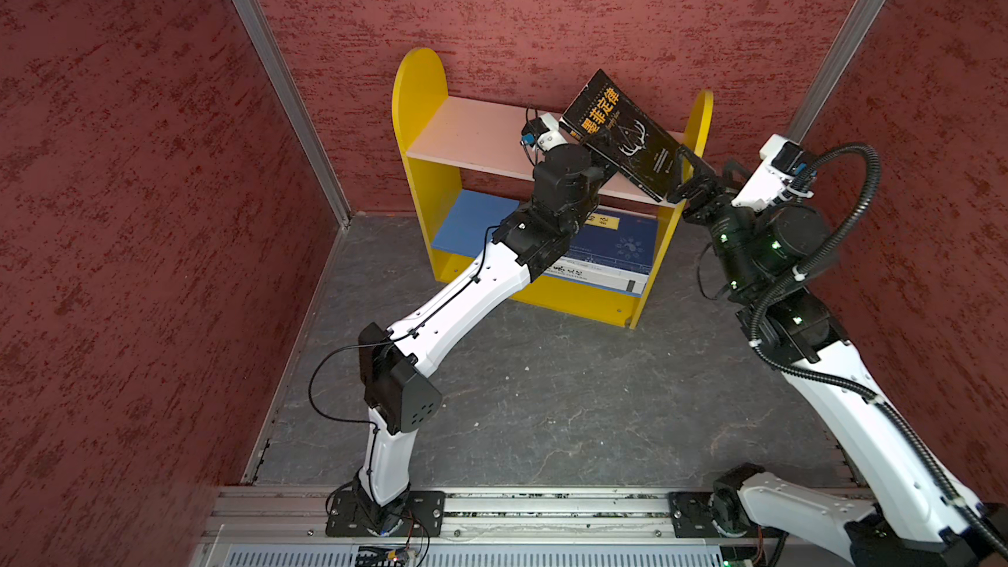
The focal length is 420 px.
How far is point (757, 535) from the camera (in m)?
0.73
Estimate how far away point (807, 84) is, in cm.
98.1
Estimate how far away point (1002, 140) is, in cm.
61.0
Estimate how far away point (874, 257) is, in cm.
82.3
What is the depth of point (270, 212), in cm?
93.3
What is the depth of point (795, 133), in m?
1.05
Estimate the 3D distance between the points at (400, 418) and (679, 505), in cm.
56.0
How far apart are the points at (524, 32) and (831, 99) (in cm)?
71.2
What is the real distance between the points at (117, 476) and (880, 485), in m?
0.93
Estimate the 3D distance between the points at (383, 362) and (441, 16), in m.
0.70
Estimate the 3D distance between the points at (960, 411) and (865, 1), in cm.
75.8
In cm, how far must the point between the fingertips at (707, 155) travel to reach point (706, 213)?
10.4
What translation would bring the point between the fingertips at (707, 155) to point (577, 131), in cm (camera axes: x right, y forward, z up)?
-17.5, 7.2, 5.5
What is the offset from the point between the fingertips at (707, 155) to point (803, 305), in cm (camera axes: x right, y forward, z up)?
5.5, -12.4, -19.8
